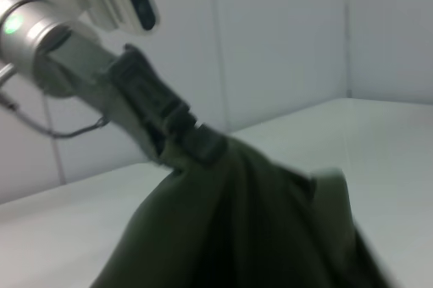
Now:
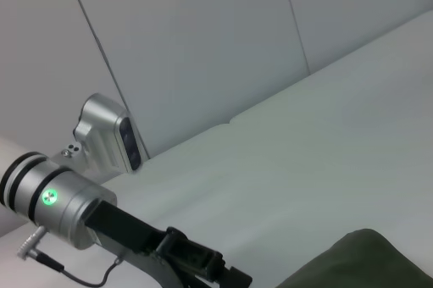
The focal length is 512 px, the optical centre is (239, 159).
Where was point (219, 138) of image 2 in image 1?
[137, 174]
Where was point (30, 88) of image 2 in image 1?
out of view
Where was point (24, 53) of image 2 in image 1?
out of view
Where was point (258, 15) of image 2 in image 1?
[190, 71]
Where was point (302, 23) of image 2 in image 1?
[229, 86]
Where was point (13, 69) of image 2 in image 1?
out of view
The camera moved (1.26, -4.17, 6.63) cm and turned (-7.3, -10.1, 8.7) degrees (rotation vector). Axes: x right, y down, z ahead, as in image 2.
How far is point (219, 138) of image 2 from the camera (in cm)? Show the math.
Match in image 1: (137, 174)
Lens distortion: small
Corrected for the turn = (137, 174) rotated by (7.3, 10.1, -8.7) degrees = (227, 117)
Shift in y = 117 - 138 = -21 px
Pixels from centre = 117 - 159 = -42 px
Depth = (focal length * move down - pixels from centre * move ahead) / shift = (512 * (-4.17) - (-42) * 6.63) / (-21) = (-2135.04 - (-278.46)) / (-21) = -1856.58 / (-21) = 88.4 cm
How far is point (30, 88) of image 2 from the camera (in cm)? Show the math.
Match in image 1: out of view, so can't triangulate
Depth by eye ~ 82.4 cm
